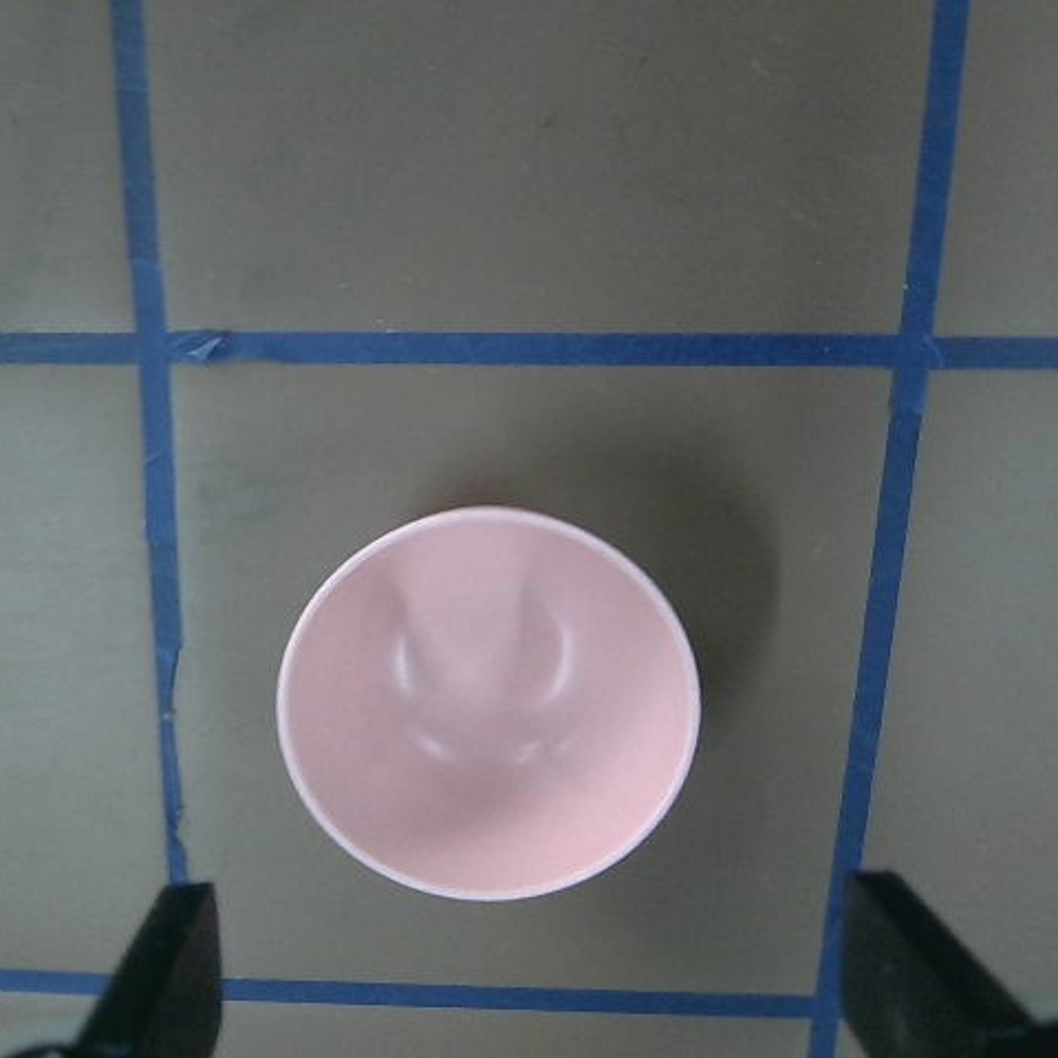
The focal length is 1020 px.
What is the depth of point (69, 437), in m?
0.327
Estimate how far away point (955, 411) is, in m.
0.313
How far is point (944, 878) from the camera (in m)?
0.356
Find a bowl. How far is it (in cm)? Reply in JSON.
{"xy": [490, 682], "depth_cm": 33.8}
